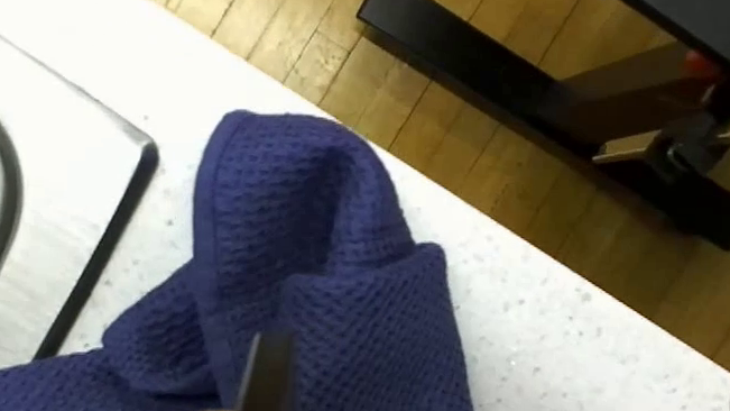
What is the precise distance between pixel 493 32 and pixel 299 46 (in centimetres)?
28.0

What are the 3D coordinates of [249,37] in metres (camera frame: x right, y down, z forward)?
(-0.164, -0.237, 1.186)

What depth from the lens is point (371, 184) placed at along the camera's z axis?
0.255 meters

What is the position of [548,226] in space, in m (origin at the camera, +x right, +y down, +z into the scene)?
(0.273, 0.032, 1.218)

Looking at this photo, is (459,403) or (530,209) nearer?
(459,403)

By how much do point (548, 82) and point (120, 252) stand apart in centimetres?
89.0

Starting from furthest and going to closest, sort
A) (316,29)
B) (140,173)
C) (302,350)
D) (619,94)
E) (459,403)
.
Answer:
(316,29), (619,94), (140,173), (459,403), (302,350)

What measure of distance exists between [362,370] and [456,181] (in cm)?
97.0

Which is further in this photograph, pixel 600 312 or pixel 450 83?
pixel 450 83

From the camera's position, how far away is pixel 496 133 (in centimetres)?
120.8

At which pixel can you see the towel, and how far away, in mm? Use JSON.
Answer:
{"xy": [354, 321], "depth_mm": 246}

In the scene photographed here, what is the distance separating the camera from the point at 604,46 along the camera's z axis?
121.2 centimetres

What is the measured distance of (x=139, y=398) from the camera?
29.2 centimetres

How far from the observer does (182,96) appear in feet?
1.014

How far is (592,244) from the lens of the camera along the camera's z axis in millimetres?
1224

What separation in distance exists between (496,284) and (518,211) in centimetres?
91.3

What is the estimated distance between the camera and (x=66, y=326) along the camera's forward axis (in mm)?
307

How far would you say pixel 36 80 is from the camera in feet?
0.994
